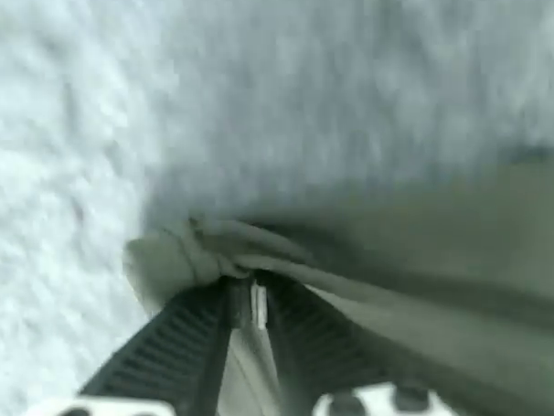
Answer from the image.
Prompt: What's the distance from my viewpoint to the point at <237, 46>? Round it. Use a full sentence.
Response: From the viewpoint of this photo, the point at <237, 46> is 10 cm away.

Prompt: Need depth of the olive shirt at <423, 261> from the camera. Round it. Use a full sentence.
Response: In this image, the depth of the olive shirt at <423, 261> is roughly 12 cm.

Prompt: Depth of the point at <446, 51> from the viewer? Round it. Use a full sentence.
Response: Relative to the camera, the point at <446, 51> sits at a depth of 11 cm.

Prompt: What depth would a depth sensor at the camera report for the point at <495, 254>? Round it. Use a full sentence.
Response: The distance from the camera to the point at <495, 254> is 12 cm.

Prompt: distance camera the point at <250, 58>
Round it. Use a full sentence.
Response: The distance between the lens and the point at <250, 58> is 10 cm.

